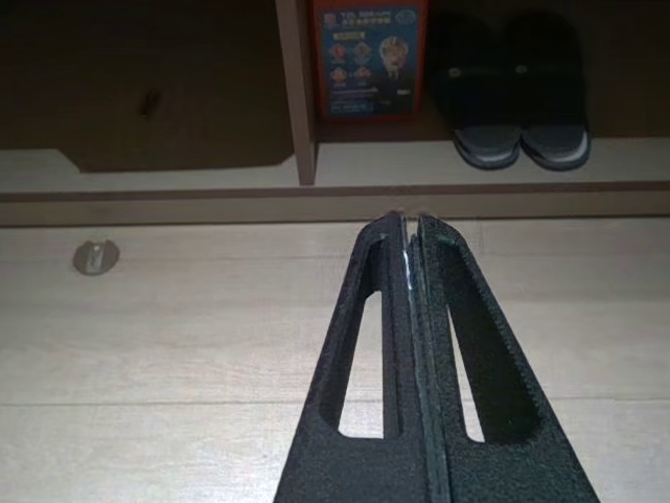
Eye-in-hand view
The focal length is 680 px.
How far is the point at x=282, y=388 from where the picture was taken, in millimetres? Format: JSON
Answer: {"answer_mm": 777}
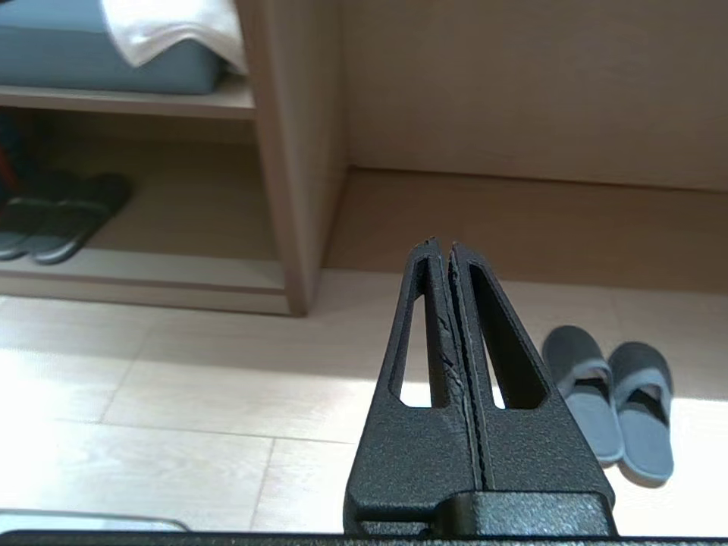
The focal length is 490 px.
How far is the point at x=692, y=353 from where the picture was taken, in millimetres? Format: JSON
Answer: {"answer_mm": 862}
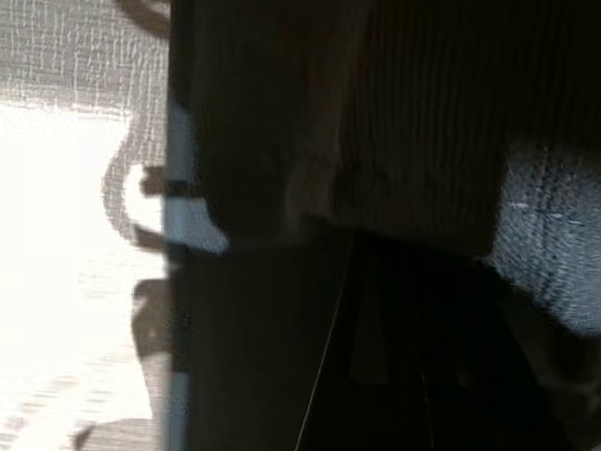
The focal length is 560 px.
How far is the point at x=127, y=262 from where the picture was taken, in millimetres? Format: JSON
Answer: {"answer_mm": 143}
